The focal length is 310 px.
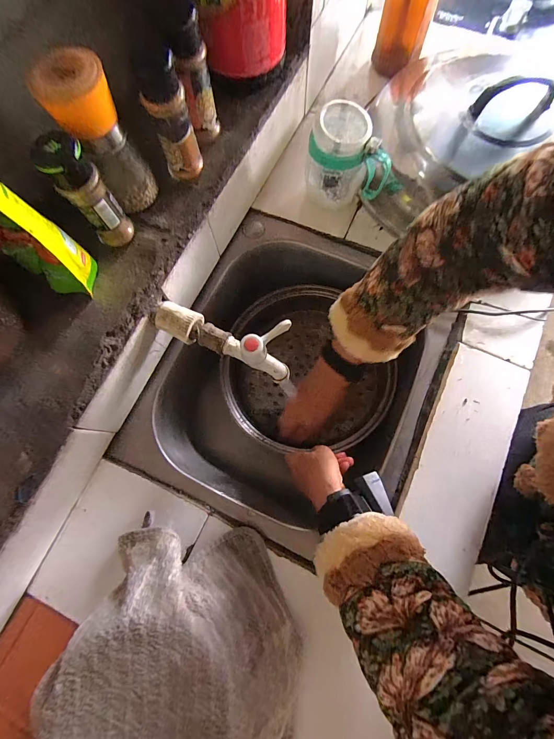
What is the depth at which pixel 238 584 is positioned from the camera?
317 mm

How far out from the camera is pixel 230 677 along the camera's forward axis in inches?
9.63

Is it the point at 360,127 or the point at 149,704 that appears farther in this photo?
the point at 360,127

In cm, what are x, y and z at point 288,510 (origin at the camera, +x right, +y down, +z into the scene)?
(1.6, 19.6, 42.6)

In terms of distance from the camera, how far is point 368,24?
58.4cm

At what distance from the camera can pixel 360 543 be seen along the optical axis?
0.27m

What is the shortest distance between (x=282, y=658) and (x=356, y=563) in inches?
4.94

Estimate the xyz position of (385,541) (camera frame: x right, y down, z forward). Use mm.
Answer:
(97, 153, 273)

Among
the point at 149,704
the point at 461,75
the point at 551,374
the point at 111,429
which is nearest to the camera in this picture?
the point at 149,704

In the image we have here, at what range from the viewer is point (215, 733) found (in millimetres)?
232

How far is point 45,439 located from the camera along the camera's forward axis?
1.010 feet

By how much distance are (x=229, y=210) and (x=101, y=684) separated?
50.5 cm

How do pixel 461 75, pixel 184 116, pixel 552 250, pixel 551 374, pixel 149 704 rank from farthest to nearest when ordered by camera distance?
pixel 551 374 > pixel 461 75 > pixel 184 116 > pixel 149 704 > pixel 552 250

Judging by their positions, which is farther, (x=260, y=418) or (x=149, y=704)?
(x=260, y=418)

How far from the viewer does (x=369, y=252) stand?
45.9cm

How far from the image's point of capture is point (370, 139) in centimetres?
37.6

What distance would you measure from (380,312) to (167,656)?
364 mm

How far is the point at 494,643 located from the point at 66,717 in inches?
13.02

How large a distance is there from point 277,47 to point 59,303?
0.40m

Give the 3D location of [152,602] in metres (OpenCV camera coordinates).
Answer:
(-0.106, 0.198, 0.261)

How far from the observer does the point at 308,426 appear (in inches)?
18.20

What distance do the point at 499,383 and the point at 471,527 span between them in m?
0.18

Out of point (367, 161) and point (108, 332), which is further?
point (367, 161)
